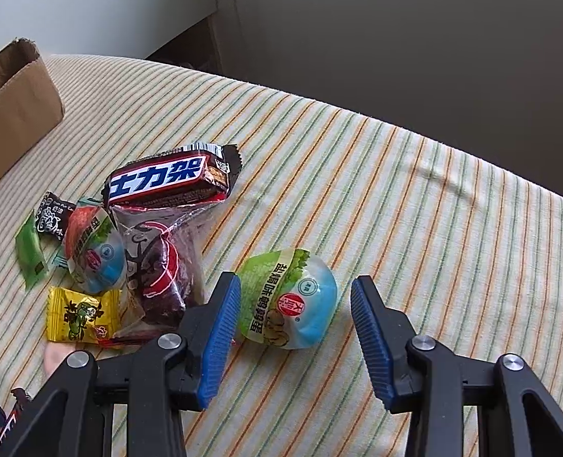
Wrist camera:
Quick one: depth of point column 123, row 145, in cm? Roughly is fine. About 18cm.
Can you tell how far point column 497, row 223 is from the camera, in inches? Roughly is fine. About 6in.
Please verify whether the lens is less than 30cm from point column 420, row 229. Yes.
